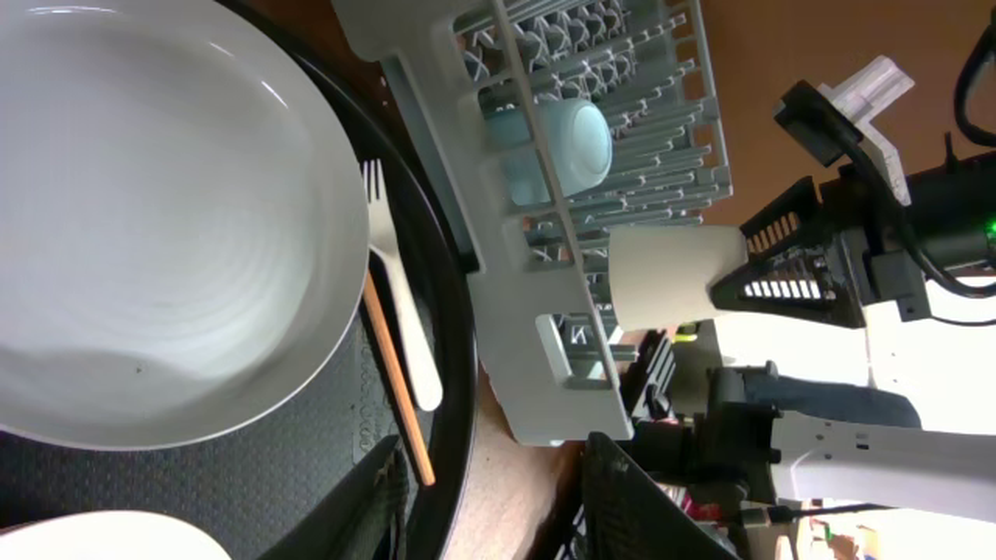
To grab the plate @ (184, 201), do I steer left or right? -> left
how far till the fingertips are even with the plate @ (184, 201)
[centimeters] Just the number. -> 14.4
